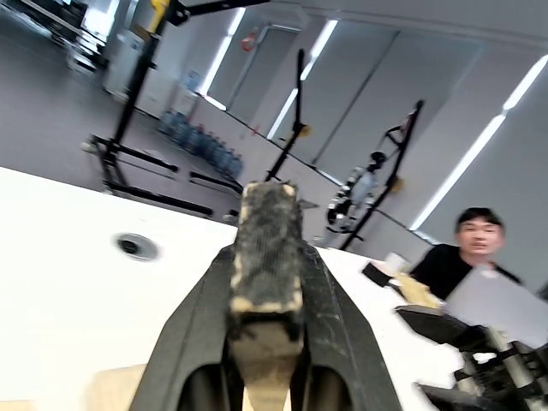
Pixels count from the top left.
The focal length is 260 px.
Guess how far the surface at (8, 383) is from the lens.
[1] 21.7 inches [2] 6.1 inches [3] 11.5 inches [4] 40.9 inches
2
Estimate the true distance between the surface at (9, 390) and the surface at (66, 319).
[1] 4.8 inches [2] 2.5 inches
2
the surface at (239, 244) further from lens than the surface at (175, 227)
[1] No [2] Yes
1
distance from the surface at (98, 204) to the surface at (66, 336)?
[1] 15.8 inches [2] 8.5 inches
2
